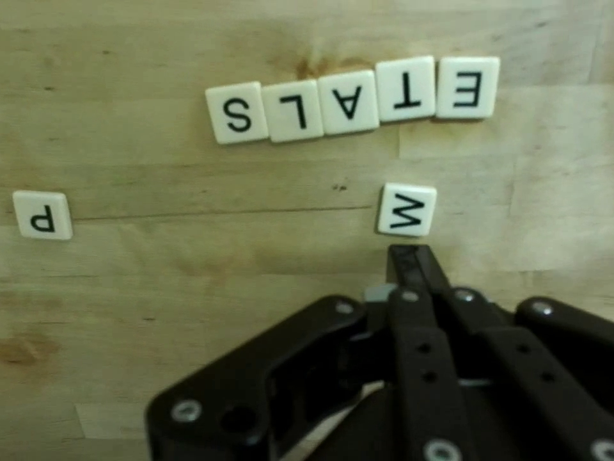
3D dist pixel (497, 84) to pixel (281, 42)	0.072 m
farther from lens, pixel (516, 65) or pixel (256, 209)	pixel (256, 209)
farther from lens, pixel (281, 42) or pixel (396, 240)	pixel (396, 240)
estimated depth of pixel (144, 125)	0.167 m
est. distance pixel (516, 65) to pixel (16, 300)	0.216 m
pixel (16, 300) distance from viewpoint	0.204 m
